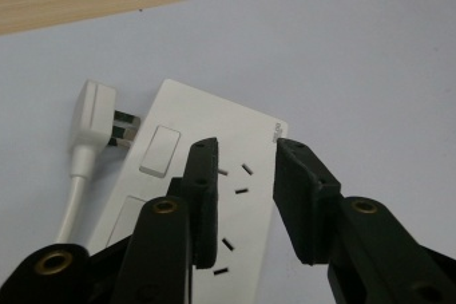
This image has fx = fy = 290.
Input: width of the rocker switch at (161, 149)? Reply in plain English.
Output: 0.5 inches or so.
Input: How distant is the rocker switch at (161, 149) from the white plug at (91, 113)? Reply in plain English.
Output: Just about 1.6 inches.
Input: How much does the rocker switch at (161, 149) measure along its longest side? Reply in plain English.
Output: I'd put the rocker switch at (161, 149) at 1.1 inches.
Input: Depth reading at the rocker switch at (161, 149)? Reply in plain English.
Output: The depth is 6.4 inches.
